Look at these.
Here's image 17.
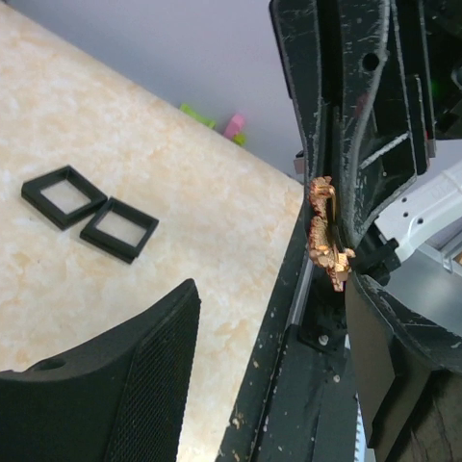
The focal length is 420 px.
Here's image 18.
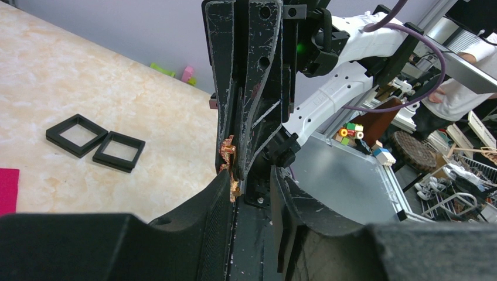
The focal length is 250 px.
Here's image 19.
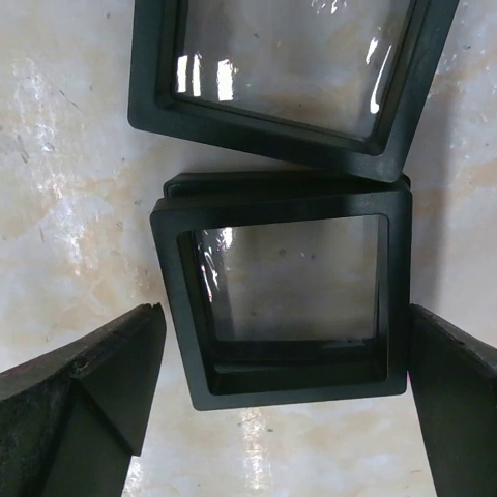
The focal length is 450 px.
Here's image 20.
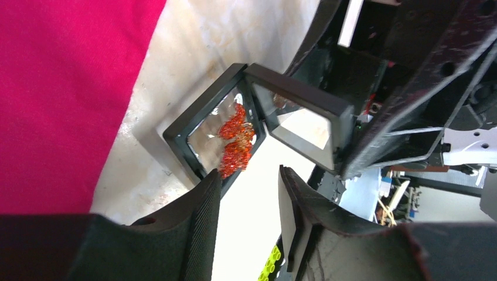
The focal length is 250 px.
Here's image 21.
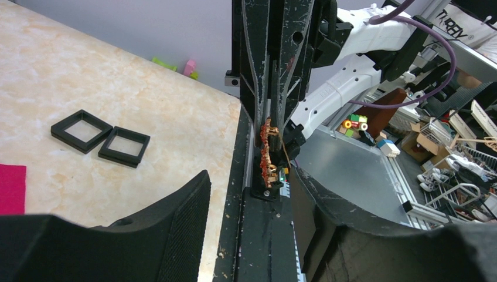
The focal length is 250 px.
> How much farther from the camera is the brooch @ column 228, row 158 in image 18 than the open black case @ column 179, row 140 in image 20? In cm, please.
3 cm
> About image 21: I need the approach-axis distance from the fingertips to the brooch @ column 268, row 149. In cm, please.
2 cm
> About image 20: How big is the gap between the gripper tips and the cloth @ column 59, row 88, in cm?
10 cm
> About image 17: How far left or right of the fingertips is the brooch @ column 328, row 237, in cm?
2 cm to the right
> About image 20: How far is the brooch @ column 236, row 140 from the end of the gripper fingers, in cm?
3 cm
